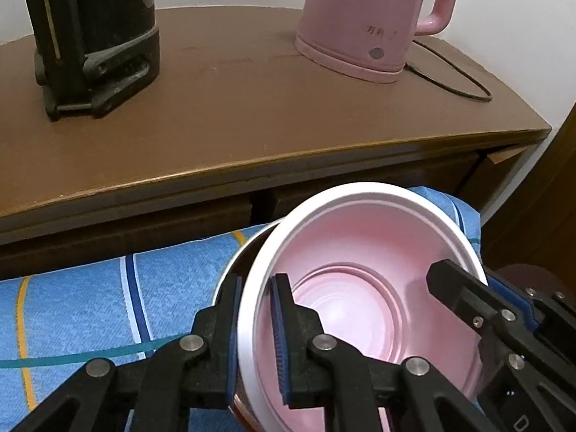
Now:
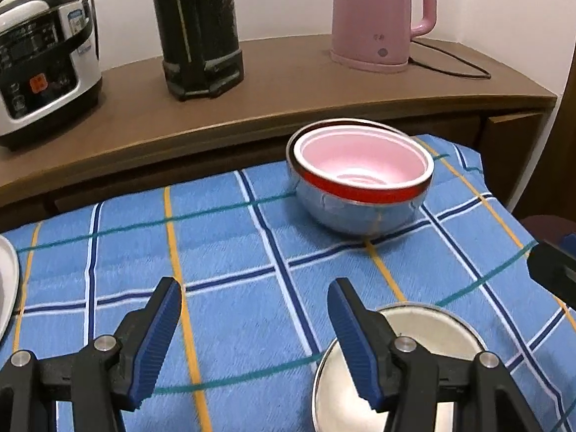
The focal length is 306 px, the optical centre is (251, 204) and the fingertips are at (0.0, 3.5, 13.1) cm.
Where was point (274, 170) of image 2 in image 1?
[184, 267]
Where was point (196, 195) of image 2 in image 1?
[59, 318]
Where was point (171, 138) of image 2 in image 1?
[19, 214]
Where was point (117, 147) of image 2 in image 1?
out of view
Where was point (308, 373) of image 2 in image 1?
out of view
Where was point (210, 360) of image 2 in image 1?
out of view
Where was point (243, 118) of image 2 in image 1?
[125, 181]
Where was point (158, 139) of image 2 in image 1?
out of view
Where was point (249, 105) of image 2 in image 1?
[153, 133]
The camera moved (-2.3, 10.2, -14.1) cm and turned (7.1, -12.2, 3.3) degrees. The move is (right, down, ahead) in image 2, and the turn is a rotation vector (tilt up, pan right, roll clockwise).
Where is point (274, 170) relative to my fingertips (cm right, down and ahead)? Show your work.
In image 1: (184, 267)
Lens distortion: small
Without the rotation = (184, 267) rotated by (-7.1, 12.2, -3.3) degrees = (254, 308)
Shift in y = 308 - 170 = 138 px
Pixels from centre = 308 - 204 = 104 px
Depth = (focal length * move down - pixels from centre * move ahead) / shift = (306 * 10.2 - 104 * (-14.1)) / 138 = (3121.2 - (-1466.4)) / 138 = 4587.6 / 138 = 33.2 cm
Right of the camera = (x - centre x) * depth / focal length = (274 - 251) * 33.2 / 306 = 2.5 cm
Down from the camera = (y - centre y) * depth / focal length = (170 - 204) * 33.2 / 306 = -3.7 cm
From the fingertips = (right, down, depth) - fingertips = (2.5, -3.7, 33.2) - (0.0, 3.5, 13.1) = (2.5, -7.2, 20.1) cm
Between the fingers? no
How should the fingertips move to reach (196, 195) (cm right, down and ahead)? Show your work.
In image 1: (59, 318)
Lens distortion: too large to triangulate
Estimated depth ~ 30.1 cm
Right of the camera ~ -5.6 cm
Down from the camera ~ -0.9 cm
From the fingertips = (right, down, depth) - fingertips = (-5.6, -0.9, 30.1) - (0.0, 3.5, 13.1) = (-5.6, -4.4, 17.0) cm
Between the fingers? no
